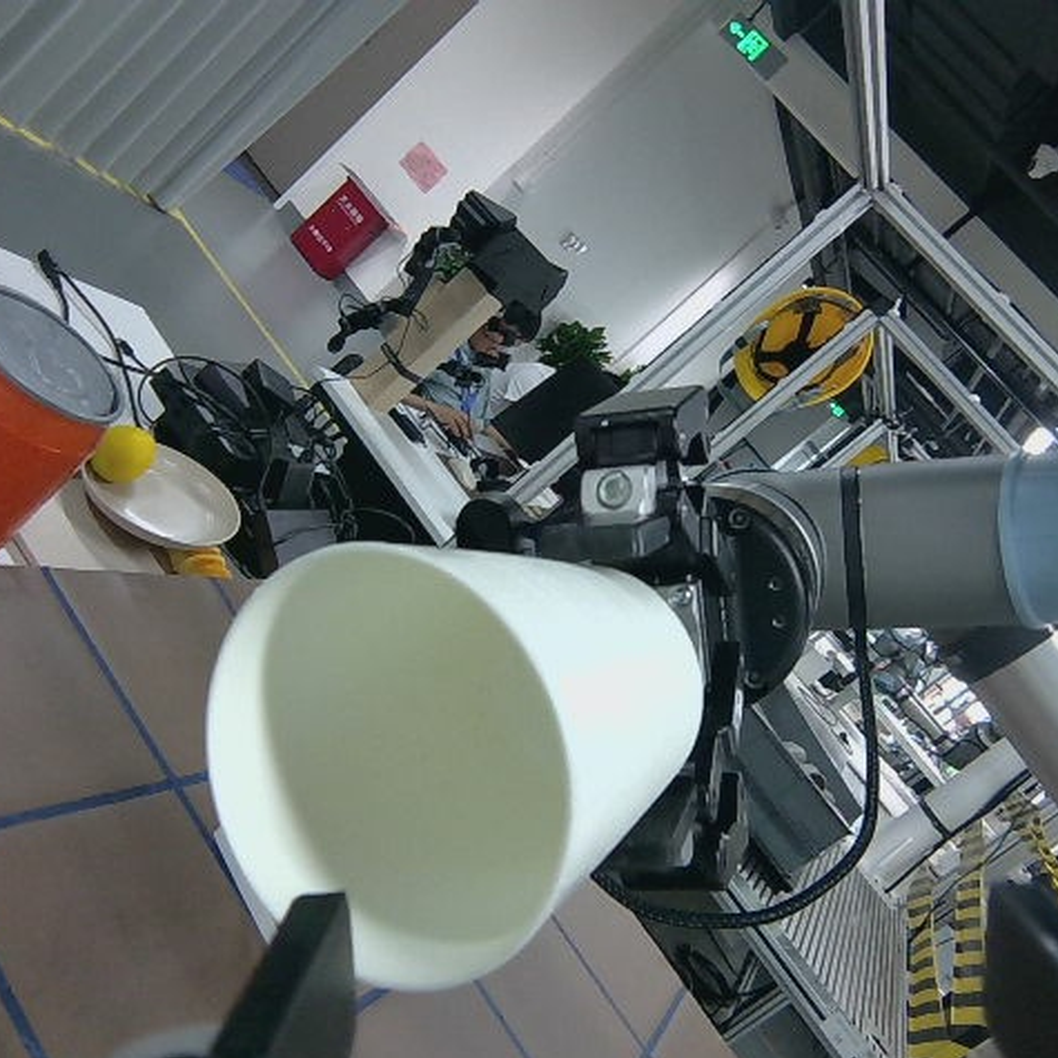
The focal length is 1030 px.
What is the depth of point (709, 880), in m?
0.258
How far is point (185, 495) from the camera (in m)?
1.298
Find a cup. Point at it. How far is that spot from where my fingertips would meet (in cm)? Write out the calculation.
Where the fingertips would meet: pixel (663, 908), depth ≈ 16.0 cm
Cup: pixel (446, 725), depth ≈ 18.3 cm
Ahead = object depth - fingertip depth = 18.3 - 16.0 = 2.3 cm
Right of the fingertips ≈ -3.7 cm
Down from the fingertips ≈ -2.4 cm
Distance = sqrt(ahead^2 + right^2 + down^2) = sqrt(2.3^2 + (-3.7)^2 + (-2.4)^2) = 5.0 cm
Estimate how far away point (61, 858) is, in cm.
72.8
